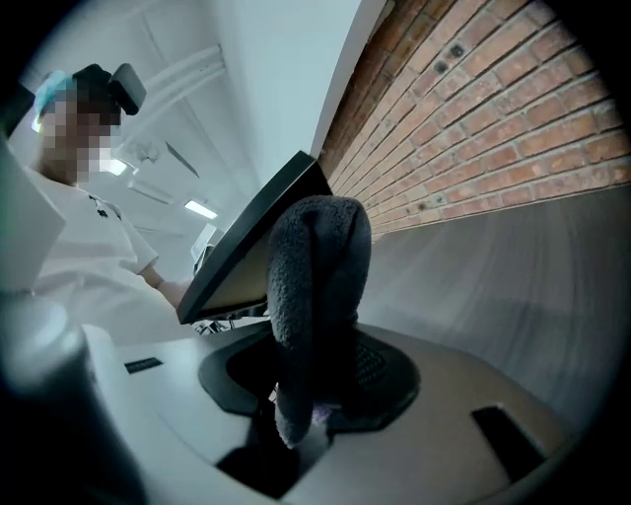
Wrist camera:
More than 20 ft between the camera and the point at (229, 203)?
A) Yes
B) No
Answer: B
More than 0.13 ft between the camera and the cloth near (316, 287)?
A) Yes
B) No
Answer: A
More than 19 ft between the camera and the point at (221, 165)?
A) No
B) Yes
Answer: A
